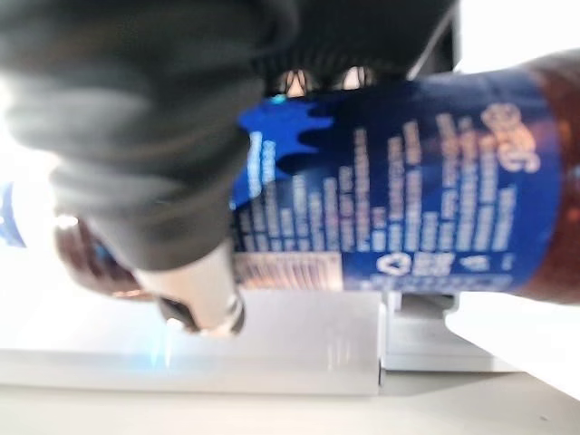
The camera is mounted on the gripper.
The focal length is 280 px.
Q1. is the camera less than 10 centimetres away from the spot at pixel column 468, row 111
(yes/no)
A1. Yes.

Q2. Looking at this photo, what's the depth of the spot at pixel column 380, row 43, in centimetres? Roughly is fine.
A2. 7 centimetres.

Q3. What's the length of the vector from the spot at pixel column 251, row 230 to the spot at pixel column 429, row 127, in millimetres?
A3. 50 millimetres.

